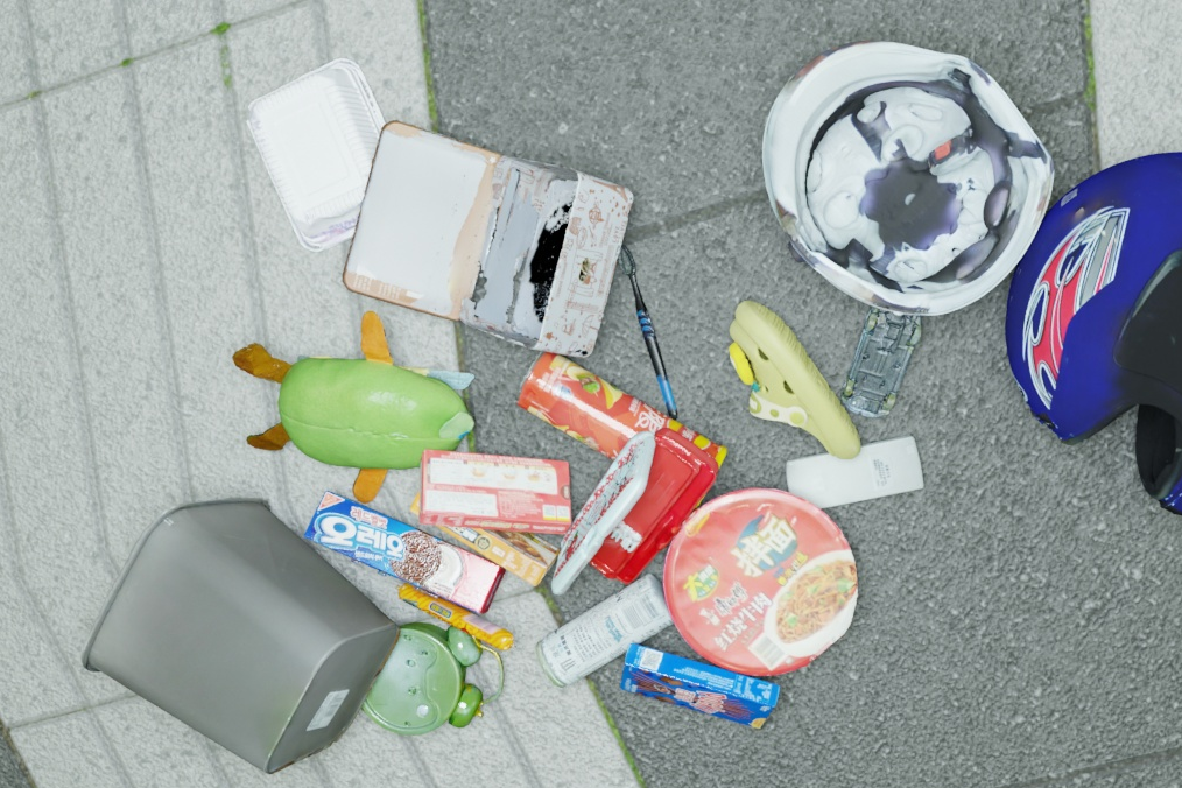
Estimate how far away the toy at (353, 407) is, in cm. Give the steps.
Endpoints: (252, 375), (472, 375)
Real size ≈ 22.8 cm
Size in pixels = 472 − 252 = 220 px
Focal length ≈ 1070 px
Distance from the camera = focal length × real size ÷ size in pixels = 1070 × 22.8 ÷ 220 = 110.9 cm
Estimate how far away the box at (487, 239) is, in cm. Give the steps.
Endpoints: (361, 206), (612, 278)
Real size ≈ 26.0 cm
Size in pixels = √((612 − 361)² + (278 − 206)²) = 261 px
Distance from the camera = focal length × real size ÷ size in pixels = 1070 × 26.0 ÷ 261 = 106.6 cm
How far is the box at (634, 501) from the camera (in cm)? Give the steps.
Endpoints: (681, 433), (559, 595)
Real size ≈ 19.7 cm
Size in pixels = √((681 − 559)² + (595 − 433)²) = 203 px
Distance from the camera = focal length × real size ÷ size in pixels = 1070 × 19.7 ÷ 203 = 103.8 cm
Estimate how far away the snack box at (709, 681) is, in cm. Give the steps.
Endpoints: (623, 665), (774, 708)
Real size ≈ 16.2 cm
Size in pixels = √((774 − 623)² + (708 − 665)²) = 157 px
Distance from the camera = focal length × real size ÷ size in pixels = 1070 × 16.2 ÷ 157 = 110.4 cm
